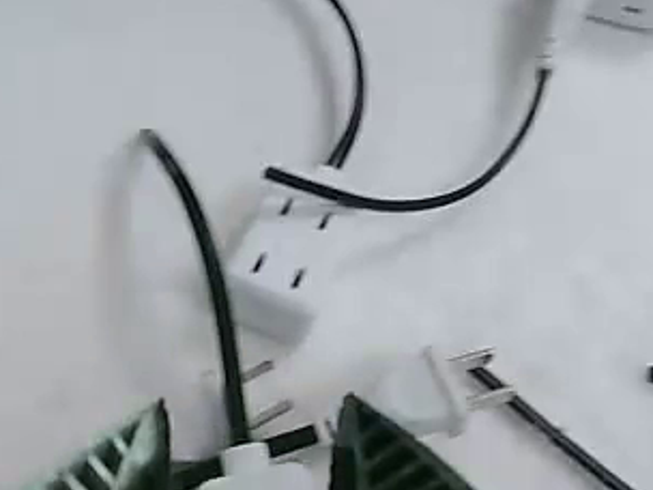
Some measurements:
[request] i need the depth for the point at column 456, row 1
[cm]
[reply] The camera is 38.8 centimeters from the point at column 456, row 1.
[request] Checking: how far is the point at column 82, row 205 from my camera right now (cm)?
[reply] Somewhere near 32.1 centimeters.
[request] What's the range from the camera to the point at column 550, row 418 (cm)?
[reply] It's 29.7 centimeters away.
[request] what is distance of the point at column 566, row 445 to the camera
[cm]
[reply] I'd estimate 28.9 centimeters.
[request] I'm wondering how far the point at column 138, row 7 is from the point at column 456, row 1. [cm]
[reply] It's about 12.4 centimeters.
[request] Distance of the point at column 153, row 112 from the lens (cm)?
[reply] Close to 34.6 centimeters.
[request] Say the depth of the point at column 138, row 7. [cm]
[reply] I'd estimate 37.5 centimeters.
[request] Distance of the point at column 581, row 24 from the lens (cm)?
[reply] Around 38.2 centimeters.
